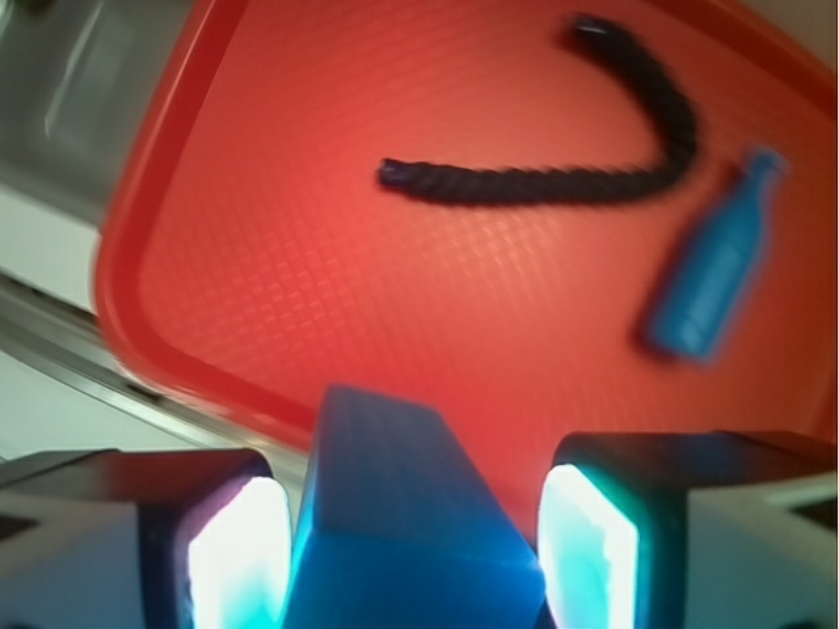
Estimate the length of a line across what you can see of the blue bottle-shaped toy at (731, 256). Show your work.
Real size: about 3.5 cm
Edges: (693, 237), (755, 268)
Size in the image = sqrt((755 - 693)^2 + (268 - 237)^2) = 69 px
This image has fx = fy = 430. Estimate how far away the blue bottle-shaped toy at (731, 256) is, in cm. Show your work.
Depth = focal length * real size / size in the image = 430 * 3.5 / 69 = 21.8 cm
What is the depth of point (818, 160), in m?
0.221
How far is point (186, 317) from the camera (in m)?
0.227
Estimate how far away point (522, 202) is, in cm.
22.2
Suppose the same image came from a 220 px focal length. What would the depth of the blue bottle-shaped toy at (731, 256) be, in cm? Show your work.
Depth = focal length * real size / size in the image = 220 * 3.5 / 69 = 11.2 cm
